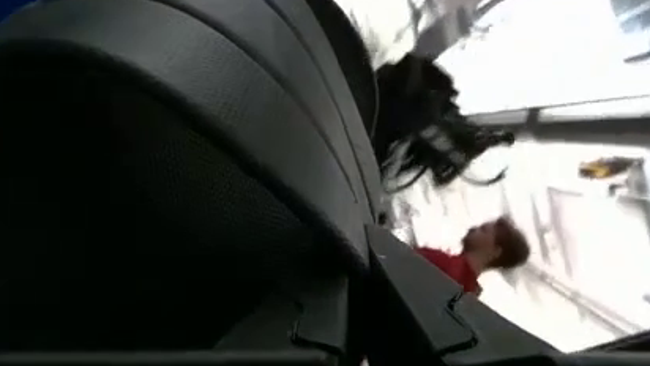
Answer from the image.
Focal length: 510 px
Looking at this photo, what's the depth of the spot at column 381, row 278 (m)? Roughly 0.083 m.
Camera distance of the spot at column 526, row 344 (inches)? Roughly 2.4 in.
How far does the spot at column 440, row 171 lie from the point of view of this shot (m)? Roughly 0.456 m.
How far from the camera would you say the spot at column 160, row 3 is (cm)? Roughly 8.8 cm.
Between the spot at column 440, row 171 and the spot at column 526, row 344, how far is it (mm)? Roughly 404 mm.
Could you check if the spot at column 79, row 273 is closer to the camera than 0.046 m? Nope.
